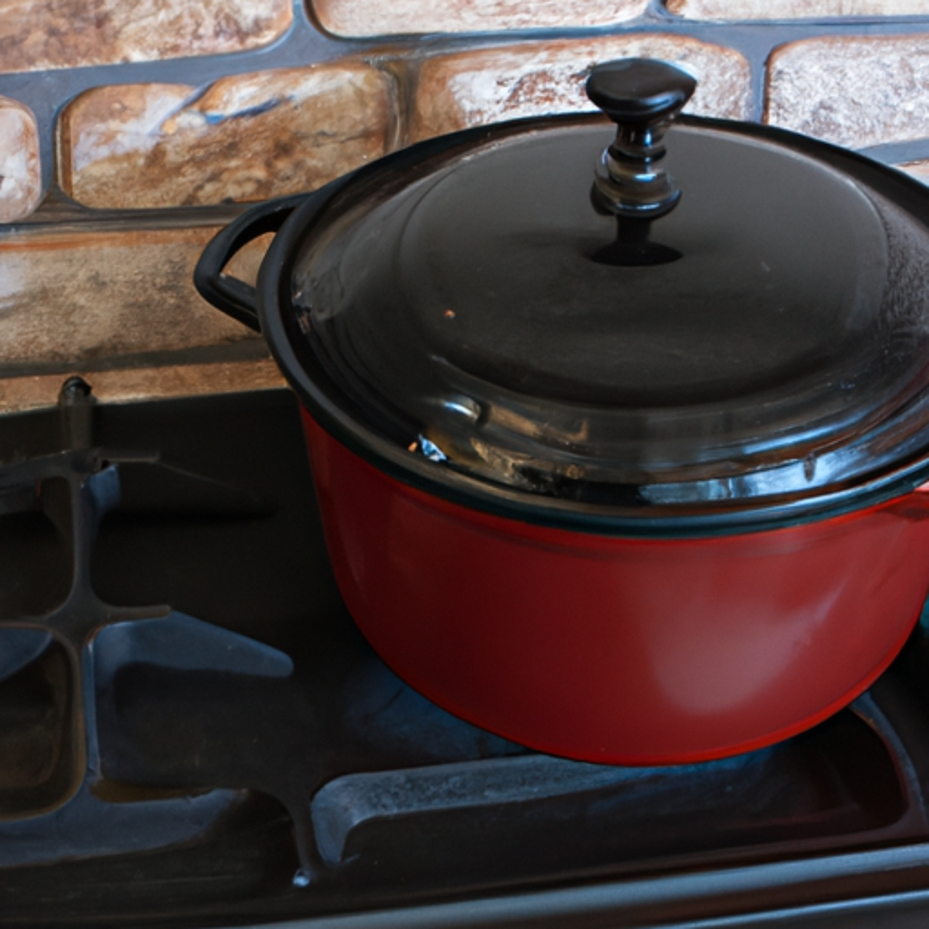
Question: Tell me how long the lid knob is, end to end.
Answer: 5 cm

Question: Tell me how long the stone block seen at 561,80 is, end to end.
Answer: 15 cm

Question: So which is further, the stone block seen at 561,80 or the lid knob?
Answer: The stone block

